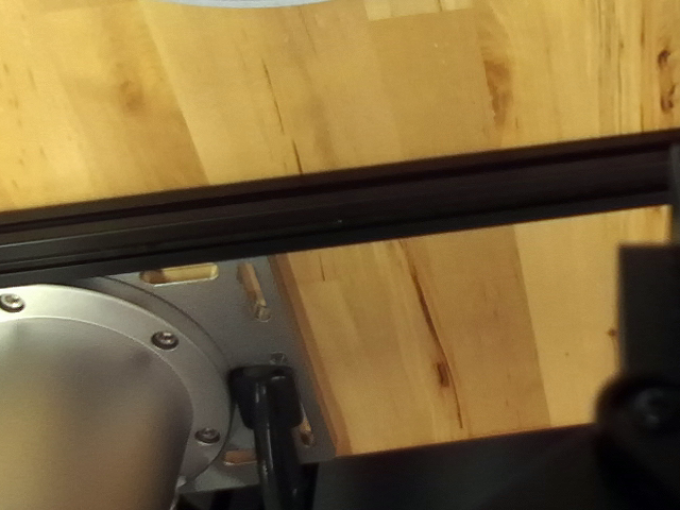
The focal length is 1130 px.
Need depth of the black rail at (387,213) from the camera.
40.7 cm from the camera.
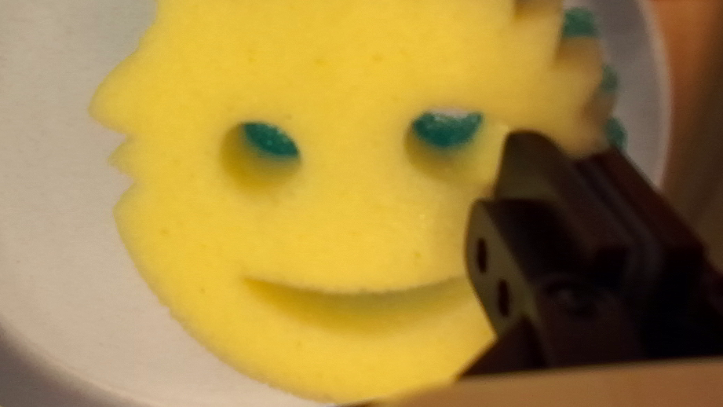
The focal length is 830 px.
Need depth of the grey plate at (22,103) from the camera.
24.3 cm from the camera.
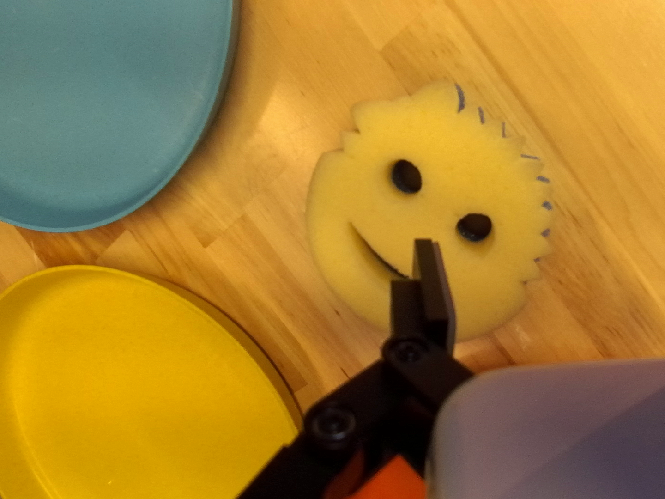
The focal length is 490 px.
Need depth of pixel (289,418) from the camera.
26.3 cm from the camera.
